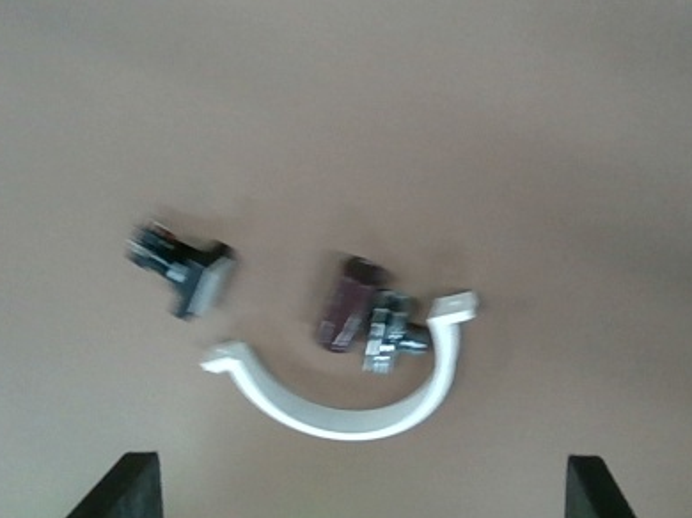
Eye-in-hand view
Q: Compute the lateral displacement of the white C-shaped clip at (352, 426) from the center of the fingertips.
a: left: 30 millimeters
b: right: 30 millimeters
A: a
Q: How far forward until the jaws are level with the white C-shaped clip at (352, 426)?
a: 1245 millimeters
b: 642 millimeters
c: 331 millimeters
A: c
